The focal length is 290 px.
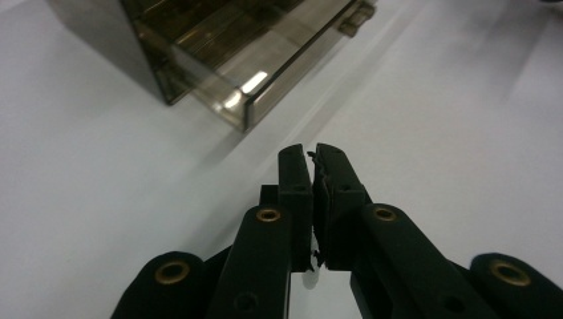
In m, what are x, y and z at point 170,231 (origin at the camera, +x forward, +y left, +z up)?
(0.174, 0.067, -0.044)

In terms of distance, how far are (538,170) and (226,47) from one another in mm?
252

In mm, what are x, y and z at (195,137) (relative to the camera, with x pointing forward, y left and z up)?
(204, 61, 16)

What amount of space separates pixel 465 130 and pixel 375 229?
19.8cm

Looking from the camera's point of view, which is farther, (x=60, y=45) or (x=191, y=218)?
(x=60, y=45)

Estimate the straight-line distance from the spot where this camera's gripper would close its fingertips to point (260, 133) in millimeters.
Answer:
102

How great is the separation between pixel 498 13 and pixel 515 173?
184 mm

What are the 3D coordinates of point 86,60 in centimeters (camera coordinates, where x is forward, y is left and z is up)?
(23.0, 15.7, 8.0)

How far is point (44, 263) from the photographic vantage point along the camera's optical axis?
0.162 meters

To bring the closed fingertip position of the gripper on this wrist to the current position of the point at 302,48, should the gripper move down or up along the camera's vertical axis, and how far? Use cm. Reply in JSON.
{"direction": "up", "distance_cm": 7.2}

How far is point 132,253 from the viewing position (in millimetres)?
167

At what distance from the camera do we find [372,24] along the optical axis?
270mm

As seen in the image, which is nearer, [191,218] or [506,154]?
[191,218]

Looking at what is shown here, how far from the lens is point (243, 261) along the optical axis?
0.191 feet

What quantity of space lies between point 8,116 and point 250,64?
0.584 feet

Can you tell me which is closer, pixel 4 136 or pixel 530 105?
pixel 4 136

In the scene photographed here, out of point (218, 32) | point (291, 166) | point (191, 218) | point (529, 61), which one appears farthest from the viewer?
point (529, 61)

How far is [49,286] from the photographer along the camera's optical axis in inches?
6.18

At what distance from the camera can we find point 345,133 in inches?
8.40

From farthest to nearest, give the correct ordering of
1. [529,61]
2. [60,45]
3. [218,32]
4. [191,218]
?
[529,61], [60,45], [218,32], [191,218]

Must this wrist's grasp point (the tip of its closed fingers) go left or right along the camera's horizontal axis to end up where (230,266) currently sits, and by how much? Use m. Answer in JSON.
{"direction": "left", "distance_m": 0.020}

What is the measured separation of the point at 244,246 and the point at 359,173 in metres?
0.150

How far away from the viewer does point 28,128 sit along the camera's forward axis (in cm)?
20.0

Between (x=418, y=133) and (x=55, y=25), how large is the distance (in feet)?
1.029

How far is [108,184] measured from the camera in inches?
7.29

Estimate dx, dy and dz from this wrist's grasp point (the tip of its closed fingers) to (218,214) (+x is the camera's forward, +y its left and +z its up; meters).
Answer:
(0.067, 0.049, -0.027)

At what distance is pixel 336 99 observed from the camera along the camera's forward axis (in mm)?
228
